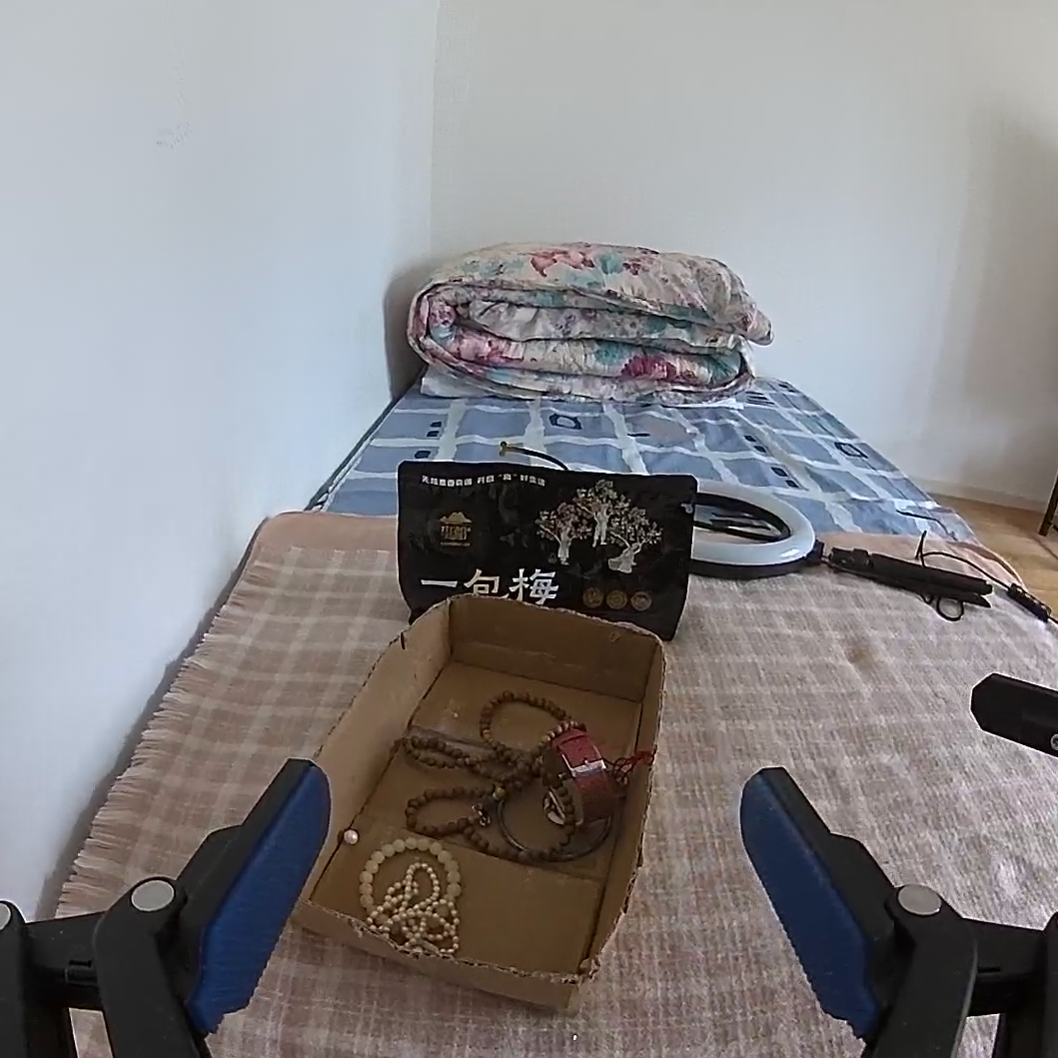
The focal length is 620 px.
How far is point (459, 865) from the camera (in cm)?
33.0
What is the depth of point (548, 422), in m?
1.089
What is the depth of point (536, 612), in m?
0.447
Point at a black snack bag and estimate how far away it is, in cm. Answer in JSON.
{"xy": [589, 542], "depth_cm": 48.9}
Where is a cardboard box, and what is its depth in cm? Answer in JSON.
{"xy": [534, 926], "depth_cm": 29.9}
